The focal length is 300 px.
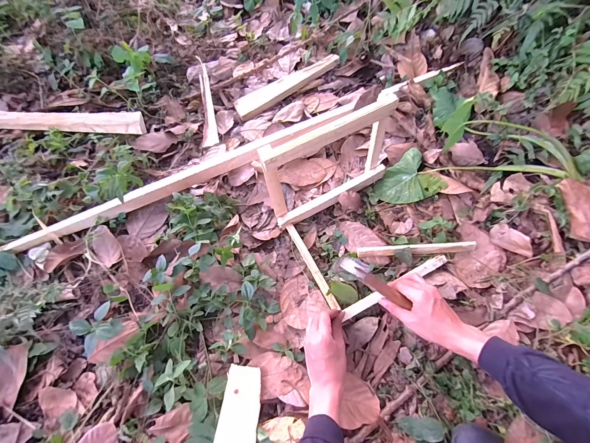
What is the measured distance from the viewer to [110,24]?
35.24 inches

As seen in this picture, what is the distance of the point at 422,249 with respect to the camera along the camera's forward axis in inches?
24.54

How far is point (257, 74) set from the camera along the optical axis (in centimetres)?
96.3

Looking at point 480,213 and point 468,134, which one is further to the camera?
point 468,134

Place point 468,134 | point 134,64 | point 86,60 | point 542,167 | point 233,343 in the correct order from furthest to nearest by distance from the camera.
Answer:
point 86,60 > point 134,64 > point 468,134 > point 542,167 > point 233,343

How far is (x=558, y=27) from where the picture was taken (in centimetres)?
60.0

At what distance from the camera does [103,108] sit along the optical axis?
2.933ft

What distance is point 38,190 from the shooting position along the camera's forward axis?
2.247 ft

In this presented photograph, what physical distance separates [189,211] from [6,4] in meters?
1.133

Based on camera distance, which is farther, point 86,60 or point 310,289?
point 86,60

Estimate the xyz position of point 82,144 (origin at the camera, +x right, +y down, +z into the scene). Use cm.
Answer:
(-56.6, -20.4, 79.9)

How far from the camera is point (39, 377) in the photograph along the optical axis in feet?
1.814

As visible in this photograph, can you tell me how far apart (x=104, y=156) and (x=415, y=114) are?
2.625ft

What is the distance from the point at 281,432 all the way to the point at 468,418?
306 mm

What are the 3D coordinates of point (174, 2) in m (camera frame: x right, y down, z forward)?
(-0.477, -0.865, 1.187)

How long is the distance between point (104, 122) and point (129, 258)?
38.9cm

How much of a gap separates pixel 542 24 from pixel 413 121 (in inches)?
11.97

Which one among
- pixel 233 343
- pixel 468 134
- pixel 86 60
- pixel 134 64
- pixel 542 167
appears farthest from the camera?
pixel 86 60

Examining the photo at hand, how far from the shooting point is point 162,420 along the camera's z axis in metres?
0.520

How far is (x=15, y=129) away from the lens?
0.858m

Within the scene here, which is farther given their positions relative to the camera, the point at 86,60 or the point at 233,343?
the point at 86,60

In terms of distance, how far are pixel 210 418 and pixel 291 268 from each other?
30.9 centimetres

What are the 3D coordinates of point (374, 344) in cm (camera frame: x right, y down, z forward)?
(14.9, 23.0, 56.2)
